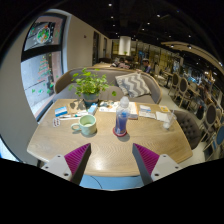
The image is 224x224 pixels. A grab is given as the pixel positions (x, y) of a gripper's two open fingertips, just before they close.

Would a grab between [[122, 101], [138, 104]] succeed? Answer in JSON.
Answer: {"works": false, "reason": "slips"}

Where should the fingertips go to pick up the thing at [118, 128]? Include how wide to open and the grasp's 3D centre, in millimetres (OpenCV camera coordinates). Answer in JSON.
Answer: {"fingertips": [[115, 102], [132, 106]], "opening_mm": 80, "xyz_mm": [50, -31, 385]}

